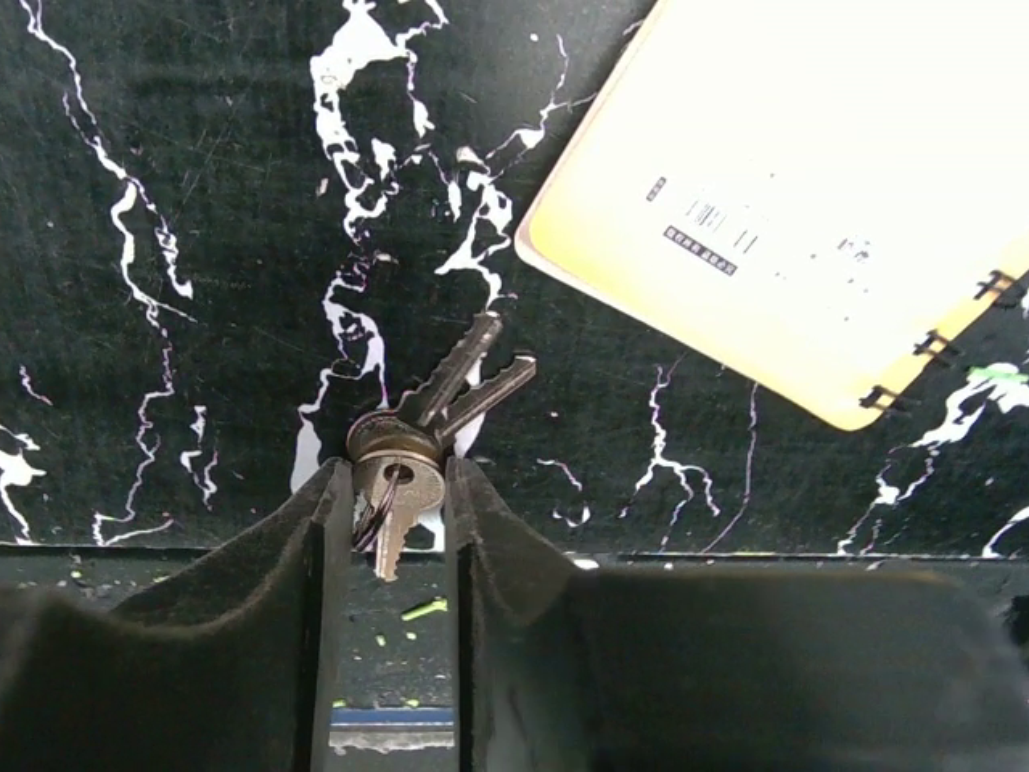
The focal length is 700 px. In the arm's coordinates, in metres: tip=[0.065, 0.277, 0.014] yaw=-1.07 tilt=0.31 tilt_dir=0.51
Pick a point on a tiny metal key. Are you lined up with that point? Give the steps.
Tiny metal key: at (401, 438)
Going straight down, the gripper lands at: (397, 475)
Offset right in the image ≈ 0.001 m
Offset up in the image ≈ 0.012 m
Image right, in the arm's axes = (cos(yaw), sin(yaw)) = (cos(-1.07), sin(-1.07)) = (0.480, -0.877)
Image up, in the arm's axes = (-sin(yaw), cos(yaw)) = (0.877, 0.480)
Move = offset right × image right + offset up × image up = 0.001 × (0.480, -0.877) + 0.012 × (0.877, 0.480) = (0.011, 0.005) m
Goal = tip + move = (0.065, 0.277) + (0.011, 0.005) = (0.076, 0.282) m
Distance to move = √(0.011² + 0.005²) = 0.012 m
Lined up (within 0.02 m)? 0.012 < 0.02, so yes
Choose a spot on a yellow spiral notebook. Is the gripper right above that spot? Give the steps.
Yellow spiral notebook: at (832, 164)
Going straight down, the gripper lands at: (397, 475)
Offset right in the image ≈ 0.070 m
Offset up in the image ≈ 0.067 m
Image right, in the arm's axes = (cos(yaw), sin(yaw)) = (cos(-1.07), sin(-1.07)) = (0.480, -0.877)
Image up, in the arm's axes = (-sin(yaw), cos(yaw)) = (0.877, 0.480)
Move = offset right × image right + offset up × image up = 0.070 × (0.480, -0.877) + 0.067 × (0.877, 0.480) = (0.092, -0.029) m
Goal = tip + move = (0.065, 0.277) + (0.092, -0.029) = (0.157, 0.248) m
Distance to move = √(0.092² + (-0.029)²) = 0.096 m
Lined up (within 0.02 m)? 0.096 ≥ 0.02, so no
